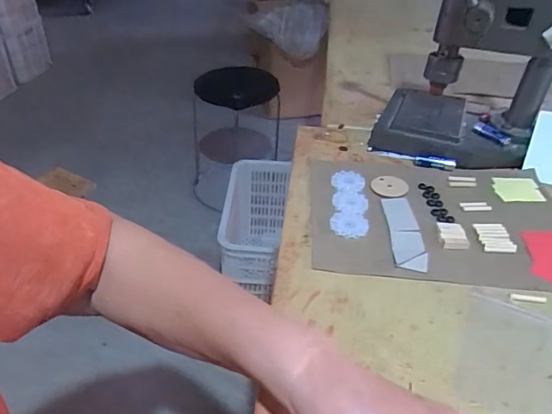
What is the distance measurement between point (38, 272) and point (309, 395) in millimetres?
195

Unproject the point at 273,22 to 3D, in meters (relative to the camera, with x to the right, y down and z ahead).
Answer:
(-0.013, -0.819, 1.941)

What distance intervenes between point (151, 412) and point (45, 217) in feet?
3.025

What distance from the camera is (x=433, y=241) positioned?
18.30 inches

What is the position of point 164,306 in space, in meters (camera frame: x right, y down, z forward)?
(-0.081, 0.073, 0.312)

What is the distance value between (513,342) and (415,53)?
77.3 centimetres

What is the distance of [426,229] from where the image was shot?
0.480 metres

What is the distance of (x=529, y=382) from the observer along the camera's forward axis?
0.343 meters

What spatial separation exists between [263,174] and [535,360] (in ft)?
3.666

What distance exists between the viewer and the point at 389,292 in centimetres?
40.7

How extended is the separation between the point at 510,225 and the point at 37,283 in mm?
467

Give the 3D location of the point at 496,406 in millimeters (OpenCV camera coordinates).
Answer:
(157, 143, 326)

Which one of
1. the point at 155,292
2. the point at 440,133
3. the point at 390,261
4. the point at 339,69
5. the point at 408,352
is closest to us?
the point at 155,292

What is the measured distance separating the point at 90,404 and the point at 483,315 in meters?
0.987

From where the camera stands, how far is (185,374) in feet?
3.698

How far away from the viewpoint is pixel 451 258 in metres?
0.448

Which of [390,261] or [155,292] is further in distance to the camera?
[390,261]

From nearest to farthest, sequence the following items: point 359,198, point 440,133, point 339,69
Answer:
point 359,198 → point 440,133 → point 339,69

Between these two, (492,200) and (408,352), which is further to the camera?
(492,200)

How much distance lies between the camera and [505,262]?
1.469 ft

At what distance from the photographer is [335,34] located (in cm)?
103.6

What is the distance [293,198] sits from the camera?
1.677 ft
